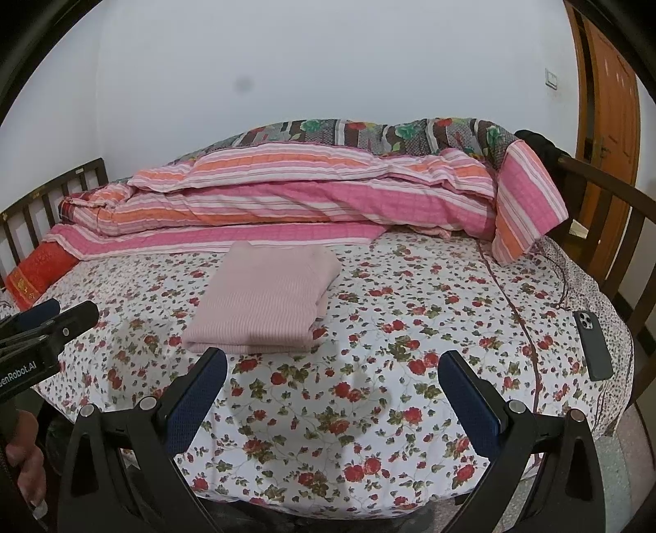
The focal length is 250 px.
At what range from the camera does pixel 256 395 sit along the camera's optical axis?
0.867 ft

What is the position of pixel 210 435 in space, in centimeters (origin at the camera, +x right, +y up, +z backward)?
(-14.4, -18.3, -23.0)

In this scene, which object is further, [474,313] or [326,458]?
[474,313]

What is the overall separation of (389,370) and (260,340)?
0.513 ft

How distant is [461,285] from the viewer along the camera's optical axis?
0.44 meters

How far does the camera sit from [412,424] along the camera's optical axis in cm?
23.8

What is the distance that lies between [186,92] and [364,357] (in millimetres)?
1057

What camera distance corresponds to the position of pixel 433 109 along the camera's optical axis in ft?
2.09

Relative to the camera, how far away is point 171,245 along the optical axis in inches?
23.27

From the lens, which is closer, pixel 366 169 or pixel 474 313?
pixel 474 313

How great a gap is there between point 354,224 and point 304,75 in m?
0.53

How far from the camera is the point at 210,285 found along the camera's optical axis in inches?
15.02

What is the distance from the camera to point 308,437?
0.772ft

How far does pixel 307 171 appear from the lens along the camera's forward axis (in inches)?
22.07

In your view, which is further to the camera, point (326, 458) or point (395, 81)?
point (395, 81)

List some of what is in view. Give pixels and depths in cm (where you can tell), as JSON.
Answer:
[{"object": "garment", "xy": [263, 299], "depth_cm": 33.4}, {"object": "wooden door", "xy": [607, 103]}, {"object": "dark phone", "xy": [593, 345]}]

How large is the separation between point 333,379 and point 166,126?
107.6 centimetres

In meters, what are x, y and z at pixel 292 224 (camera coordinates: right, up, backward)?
(-0.103, 0.140, -0.628)
